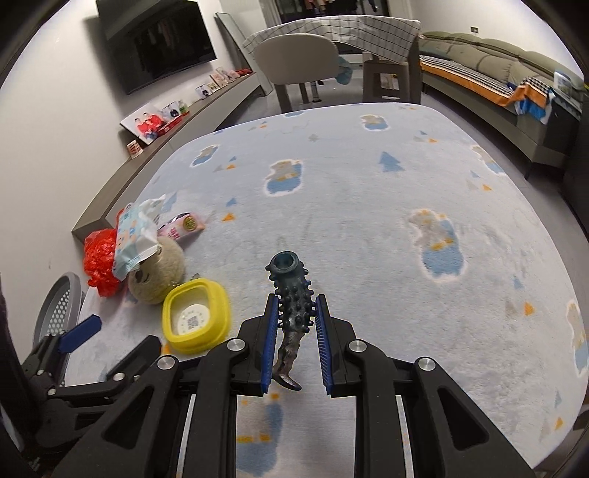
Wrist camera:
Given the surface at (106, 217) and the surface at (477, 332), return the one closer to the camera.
The surface at (477, 332)
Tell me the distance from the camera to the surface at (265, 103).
221.6 centimetres
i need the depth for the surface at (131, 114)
84.8 centimetres
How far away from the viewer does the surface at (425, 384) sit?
5.4 centimetres
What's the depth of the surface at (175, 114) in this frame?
114.7 centimetres
